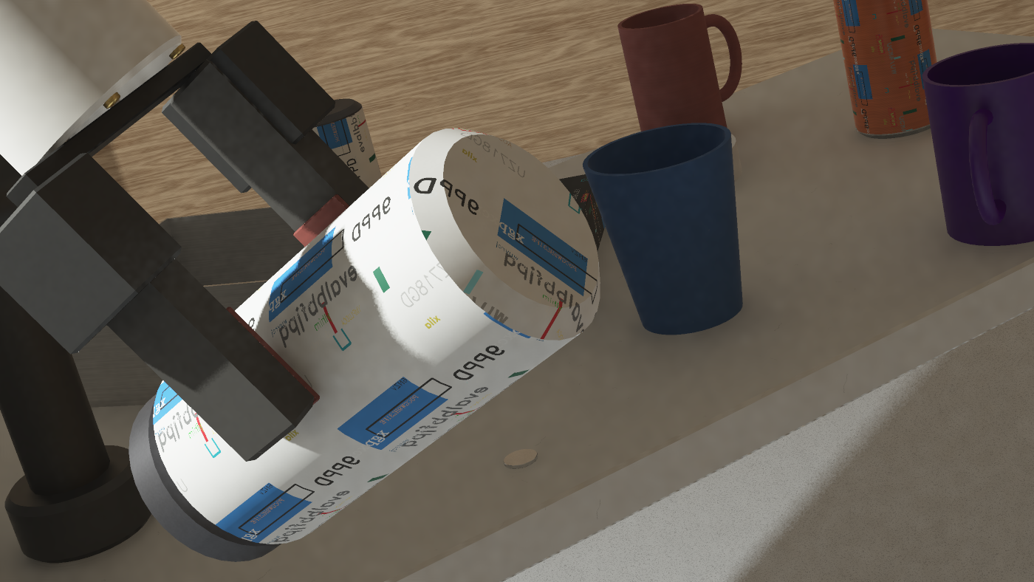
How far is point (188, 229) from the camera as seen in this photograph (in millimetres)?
1212

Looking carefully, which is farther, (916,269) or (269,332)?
(916,269)

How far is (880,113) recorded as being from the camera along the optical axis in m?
1.237

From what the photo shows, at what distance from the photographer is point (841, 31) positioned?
1237mm

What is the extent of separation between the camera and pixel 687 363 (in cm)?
95.6

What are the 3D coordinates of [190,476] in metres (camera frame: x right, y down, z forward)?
(-0.092, 0.052, 0.474)

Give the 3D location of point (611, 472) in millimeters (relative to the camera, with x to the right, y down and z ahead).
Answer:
(48, 92, 857)

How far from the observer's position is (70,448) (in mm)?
901

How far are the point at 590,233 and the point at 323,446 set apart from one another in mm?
91

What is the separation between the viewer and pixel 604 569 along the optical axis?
2.231m

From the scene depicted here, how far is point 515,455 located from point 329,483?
0.434 meters

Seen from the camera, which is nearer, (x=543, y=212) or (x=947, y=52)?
(x=543, y=212)

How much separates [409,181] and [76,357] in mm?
740

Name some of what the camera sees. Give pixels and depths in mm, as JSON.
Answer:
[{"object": "coin", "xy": [521, 459], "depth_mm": 888}, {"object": "cup", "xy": [673, 223], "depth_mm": 962}]

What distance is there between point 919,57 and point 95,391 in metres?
0.625

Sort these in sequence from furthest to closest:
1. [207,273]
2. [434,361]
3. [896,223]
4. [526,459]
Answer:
[207,273]
[896,223]
[526,459]
[434,361]

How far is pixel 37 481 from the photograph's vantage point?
0.908 metres

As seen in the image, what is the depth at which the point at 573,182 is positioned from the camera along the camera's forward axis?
1.207 metres
